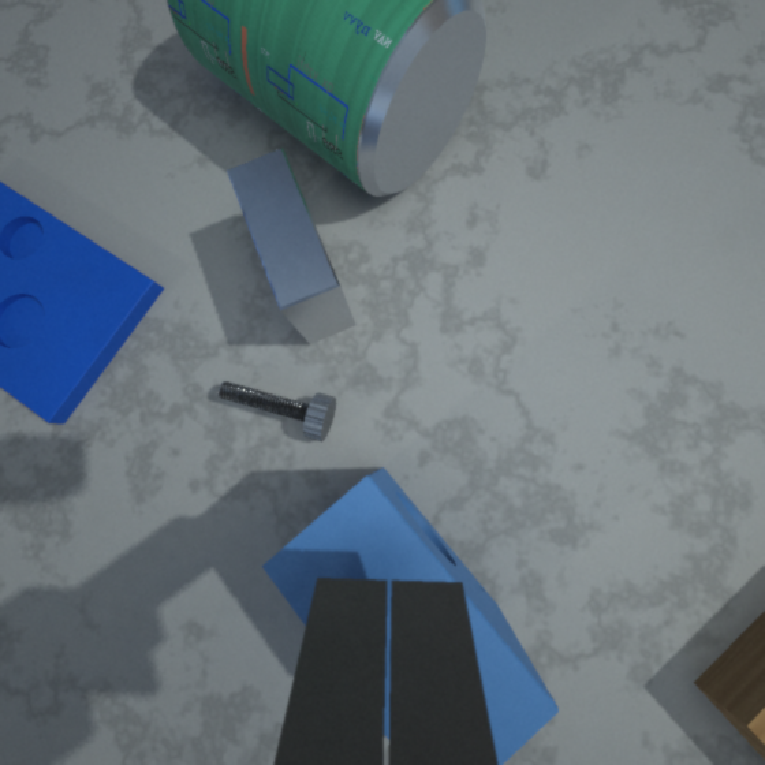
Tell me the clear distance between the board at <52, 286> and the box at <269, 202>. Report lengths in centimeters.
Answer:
5 cm
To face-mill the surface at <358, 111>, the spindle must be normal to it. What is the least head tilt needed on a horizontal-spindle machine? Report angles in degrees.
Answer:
35°
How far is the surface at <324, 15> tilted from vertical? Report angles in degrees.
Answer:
63°
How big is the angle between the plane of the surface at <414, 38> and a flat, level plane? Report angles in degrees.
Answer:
45°
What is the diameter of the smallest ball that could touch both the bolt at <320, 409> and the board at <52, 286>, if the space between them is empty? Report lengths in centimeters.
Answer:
6 cm
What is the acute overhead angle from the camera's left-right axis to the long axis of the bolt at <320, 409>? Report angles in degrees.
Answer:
16°
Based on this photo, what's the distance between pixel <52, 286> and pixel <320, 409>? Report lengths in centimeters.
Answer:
14 cm
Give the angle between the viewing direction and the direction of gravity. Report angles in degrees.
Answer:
10°
